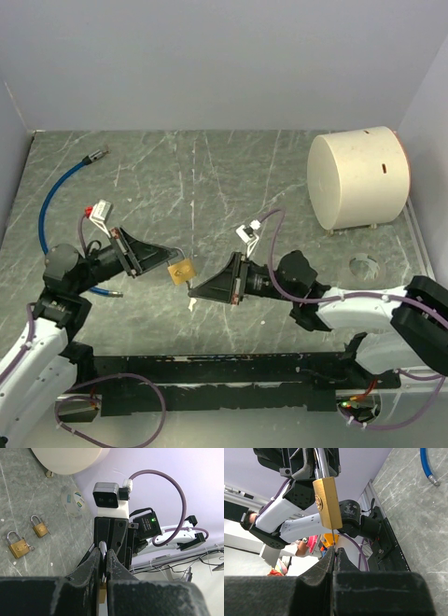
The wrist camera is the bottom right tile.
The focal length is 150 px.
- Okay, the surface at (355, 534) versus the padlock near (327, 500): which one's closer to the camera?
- The padlock near (327, 500)
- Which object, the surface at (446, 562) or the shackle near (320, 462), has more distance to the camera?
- The surface at (446, 562)
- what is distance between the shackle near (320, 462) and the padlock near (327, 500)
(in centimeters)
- 3.5 centimeters
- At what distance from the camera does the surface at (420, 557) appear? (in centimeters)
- 28.5 centimeters
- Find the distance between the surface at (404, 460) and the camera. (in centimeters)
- 44.6 centimeters
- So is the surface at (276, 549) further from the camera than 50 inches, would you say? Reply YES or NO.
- NO
